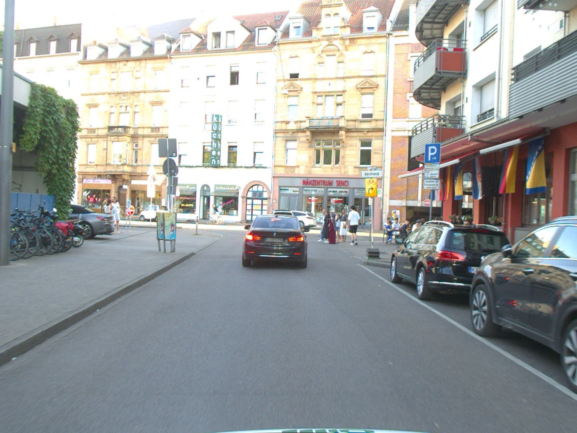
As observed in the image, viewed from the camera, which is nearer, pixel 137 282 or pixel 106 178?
pixel 137 282

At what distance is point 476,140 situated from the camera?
18959mm

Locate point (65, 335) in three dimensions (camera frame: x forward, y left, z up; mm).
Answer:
(7248, 2756, -1404)

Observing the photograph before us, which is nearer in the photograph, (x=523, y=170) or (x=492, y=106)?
(x=523, y=170)

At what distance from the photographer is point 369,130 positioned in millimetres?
51943

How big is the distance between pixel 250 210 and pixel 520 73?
4289 centimetres

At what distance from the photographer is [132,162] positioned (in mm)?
61728

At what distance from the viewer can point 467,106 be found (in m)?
22.7

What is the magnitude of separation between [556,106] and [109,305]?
10727mm

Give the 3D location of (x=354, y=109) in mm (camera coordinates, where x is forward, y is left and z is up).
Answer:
(52616, -5976, 9187)

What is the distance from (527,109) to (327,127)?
127ft

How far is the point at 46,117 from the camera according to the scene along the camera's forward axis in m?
19.8

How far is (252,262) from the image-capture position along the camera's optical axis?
53.2 ft

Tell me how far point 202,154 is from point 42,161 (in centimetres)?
3880

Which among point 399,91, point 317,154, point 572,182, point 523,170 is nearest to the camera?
point 572,182

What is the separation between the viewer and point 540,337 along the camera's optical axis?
6.63 meters

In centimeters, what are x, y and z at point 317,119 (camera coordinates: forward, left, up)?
(5306, -267, 840)

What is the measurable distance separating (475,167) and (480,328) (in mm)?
14704

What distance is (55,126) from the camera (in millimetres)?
20191

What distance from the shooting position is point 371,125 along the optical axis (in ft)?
171

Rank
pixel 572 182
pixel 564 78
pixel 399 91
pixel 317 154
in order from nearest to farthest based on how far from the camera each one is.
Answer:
1. pixel 564 78
2. pixel 572 182
3. pixel 399 91
4. pixel 317 154

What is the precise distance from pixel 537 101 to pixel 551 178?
364 cm

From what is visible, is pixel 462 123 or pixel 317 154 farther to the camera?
pixel 317 154
